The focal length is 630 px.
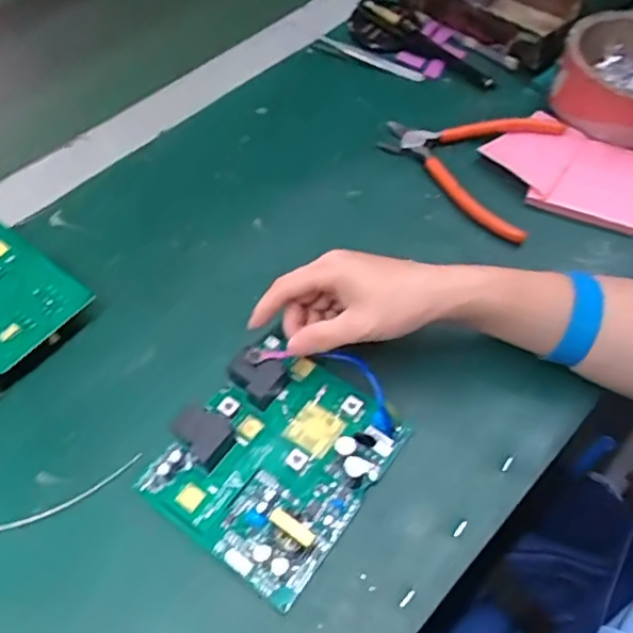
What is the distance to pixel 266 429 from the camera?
1.274 feet

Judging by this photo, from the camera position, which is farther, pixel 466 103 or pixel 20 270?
pixel 466 103

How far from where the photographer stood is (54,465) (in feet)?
1.23

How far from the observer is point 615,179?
0.51 m

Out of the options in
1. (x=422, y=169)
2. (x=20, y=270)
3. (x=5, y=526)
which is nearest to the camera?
(x=5, y=526)

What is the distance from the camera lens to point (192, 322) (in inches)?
16.83

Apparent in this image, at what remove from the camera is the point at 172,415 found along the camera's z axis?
1.286 ft

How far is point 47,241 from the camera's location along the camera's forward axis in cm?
46.6

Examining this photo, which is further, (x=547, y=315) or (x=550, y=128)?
(x=550, y=128)

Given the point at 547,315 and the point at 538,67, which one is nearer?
the point at 547,315

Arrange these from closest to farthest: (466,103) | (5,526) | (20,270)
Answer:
(5,526) < (20,270) < (466,103)

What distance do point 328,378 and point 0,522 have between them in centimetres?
20.8

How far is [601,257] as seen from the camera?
0.49 meters

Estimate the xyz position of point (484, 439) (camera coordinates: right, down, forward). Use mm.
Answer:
(105, 77, 391)

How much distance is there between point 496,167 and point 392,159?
0.279ft

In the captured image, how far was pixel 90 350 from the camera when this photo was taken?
1.382 ft

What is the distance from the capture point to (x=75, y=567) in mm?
345

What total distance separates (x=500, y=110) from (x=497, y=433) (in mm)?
331

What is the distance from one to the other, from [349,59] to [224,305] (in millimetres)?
305

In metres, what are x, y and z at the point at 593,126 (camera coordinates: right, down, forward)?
(0.236, -0.162, 0.535)

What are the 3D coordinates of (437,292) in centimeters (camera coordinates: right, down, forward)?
(7.1, -1.4, 36.7)

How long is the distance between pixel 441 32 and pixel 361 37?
9.1cm

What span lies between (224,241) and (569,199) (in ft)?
0.89
